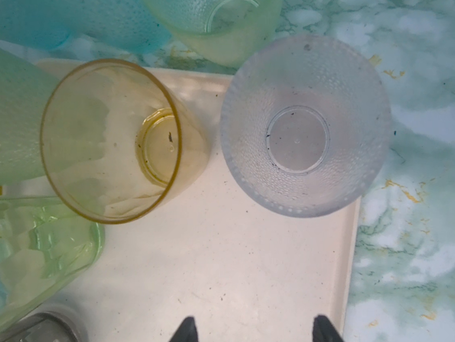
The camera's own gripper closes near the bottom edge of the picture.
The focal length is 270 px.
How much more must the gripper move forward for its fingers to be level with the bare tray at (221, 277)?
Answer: 3.6 in.
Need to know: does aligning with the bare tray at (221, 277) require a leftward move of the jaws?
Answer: Yep
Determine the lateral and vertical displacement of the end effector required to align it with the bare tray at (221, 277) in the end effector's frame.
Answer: 0.8 in left, 2.8 in down.
